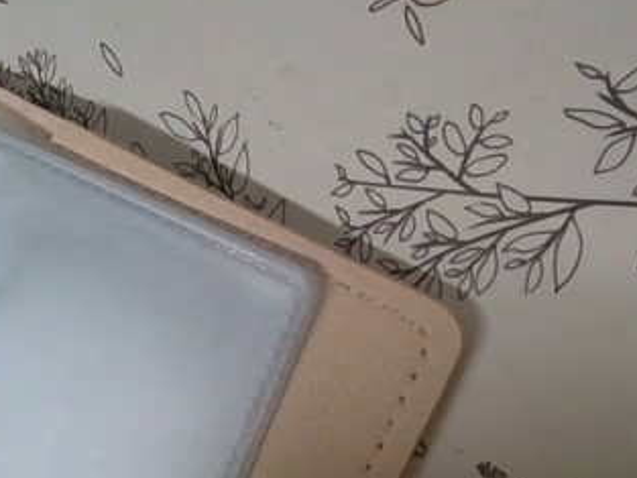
[INFO] the point at <66, 259> depth value: 10.1 cm
[INFO] the point at <401, 212> camera distance: 9.3 cm
[INFO] estimated 3D distance, the point at <387, 432> to the point at <401, 212>: 2.5 cm
[INFO] estimated depth of the point at <94, 295>: 10.0 cm
[INFO] the point at <387, 432> camera depth: 9.0 cm
[INFO] line length the point at <251, 29> to the point at <94, 295>: 3.9 cm
[INFO] estimated 3D distance, the point at <585, 208> to the point at <66, 259>: 6.3 cm
